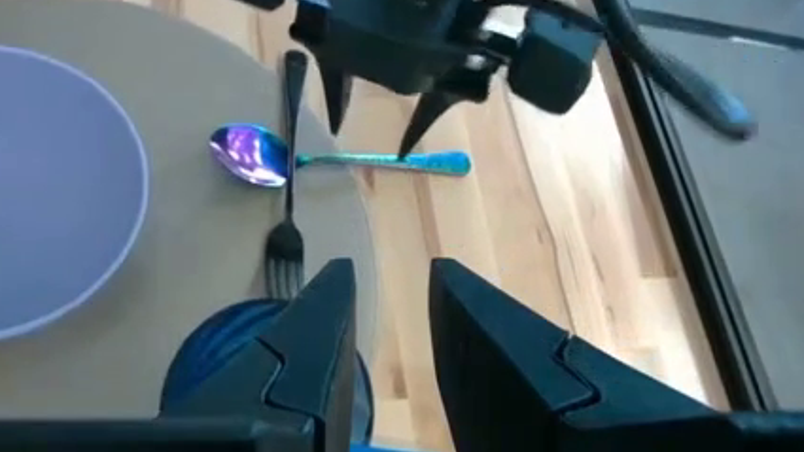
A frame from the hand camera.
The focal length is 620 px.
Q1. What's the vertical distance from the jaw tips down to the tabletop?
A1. about 27.5cm

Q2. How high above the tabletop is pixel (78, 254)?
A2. about 1.8cm

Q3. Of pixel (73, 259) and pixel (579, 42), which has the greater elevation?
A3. pixel (579, 42)

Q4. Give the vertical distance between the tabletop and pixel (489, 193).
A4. about 0.0cm

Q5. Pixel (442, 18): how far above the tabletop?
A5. about 19.5cm

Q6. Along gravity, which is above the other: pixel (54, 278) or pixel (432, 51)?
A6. pixel (432, 51)

